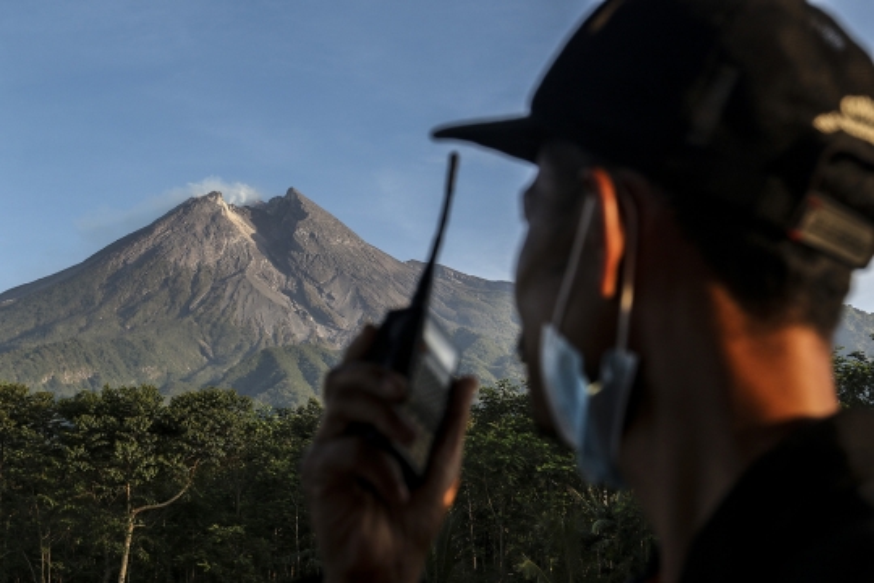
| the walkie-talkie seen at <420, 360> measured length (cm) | 20.9 |
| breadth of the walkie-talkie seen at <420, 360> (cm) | 5.7 |
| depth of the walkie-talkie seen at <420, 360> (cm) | 76.7 |
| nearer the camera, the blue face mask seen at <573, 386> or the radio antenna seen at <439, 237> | blue face mask |
